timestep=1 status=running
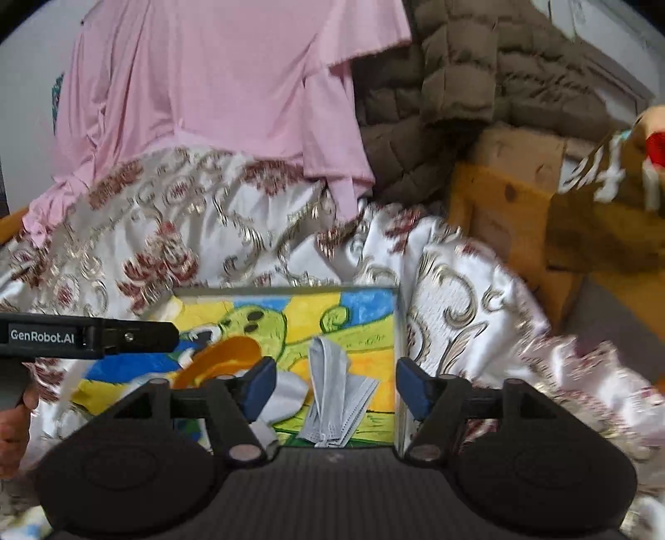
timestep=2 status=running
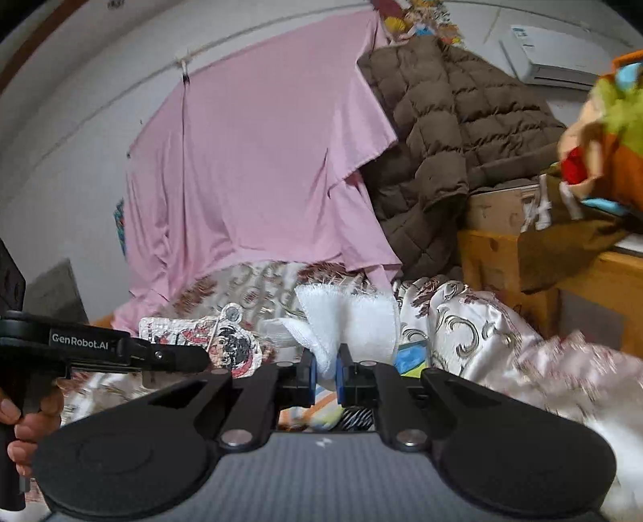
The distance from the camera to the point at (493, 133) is 53.8 centimeters.
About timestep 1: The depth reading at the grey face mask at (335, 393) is 23.1 centimeters.
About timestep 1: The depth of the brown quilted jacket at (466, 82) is 33.5 centimeters.
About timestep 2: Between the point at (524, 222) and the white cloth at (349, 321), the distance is 36.0 centimeters.
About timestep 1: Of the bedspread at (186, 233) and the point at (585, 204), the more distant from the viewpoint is the bedspread at (186, 233).
